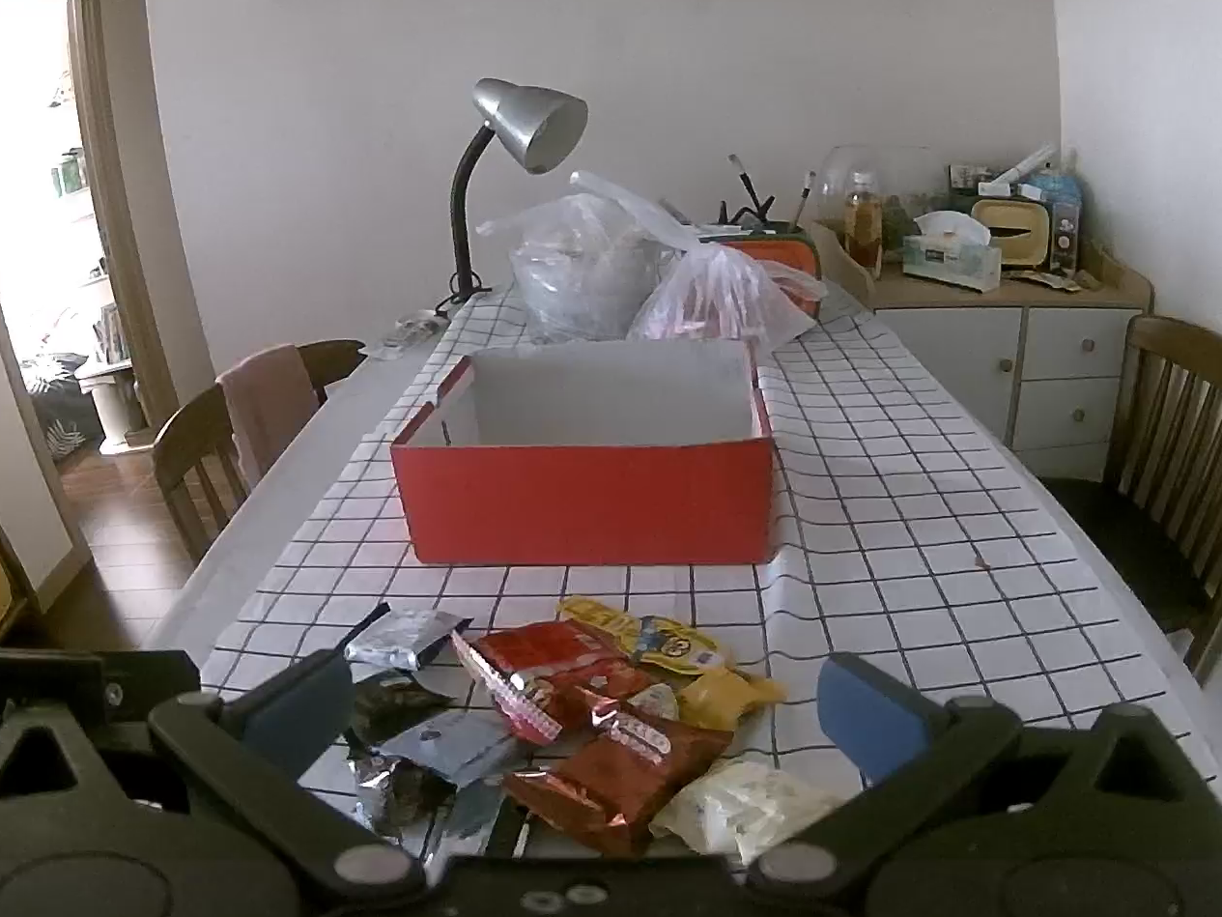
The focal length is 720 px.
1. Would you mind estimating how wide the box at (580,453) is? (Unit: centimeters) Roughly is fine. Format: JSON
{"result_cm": 27}
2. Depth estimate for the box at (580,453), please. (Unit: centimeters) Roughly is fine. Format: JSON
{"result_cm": 49}
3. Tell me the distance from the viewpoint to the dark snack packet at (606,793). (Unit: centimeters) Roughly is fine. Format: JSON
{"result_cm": 31}
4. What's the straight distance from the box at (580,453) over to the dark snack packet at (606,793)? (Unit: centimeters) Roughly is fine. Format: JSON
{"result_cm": 24}
